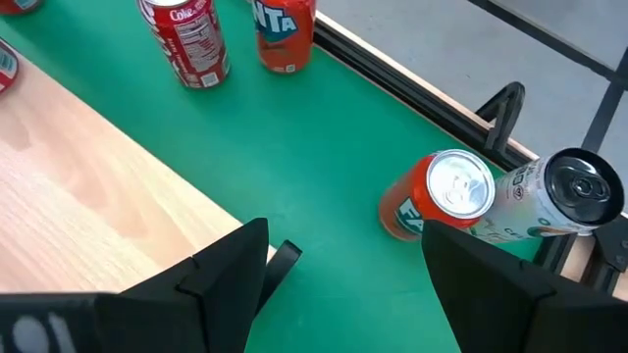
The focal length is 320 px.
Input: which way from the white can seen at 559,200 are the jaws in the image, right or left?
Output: Left.
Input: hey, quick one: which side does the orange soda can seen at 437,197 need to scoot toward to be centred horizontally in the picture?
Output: Left.
